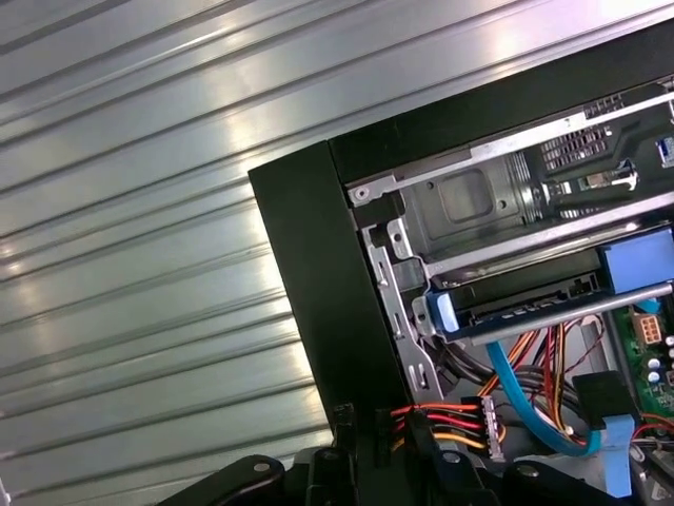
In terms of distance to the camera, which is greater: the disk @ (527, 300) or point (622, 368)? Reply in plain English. Point (622, 368) sits farther back.
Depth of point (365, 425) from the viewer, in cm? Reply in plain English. 17.1 centimetres from the camera.
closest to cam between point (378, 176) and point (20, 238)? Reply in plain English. Point (378, 176) is in front.
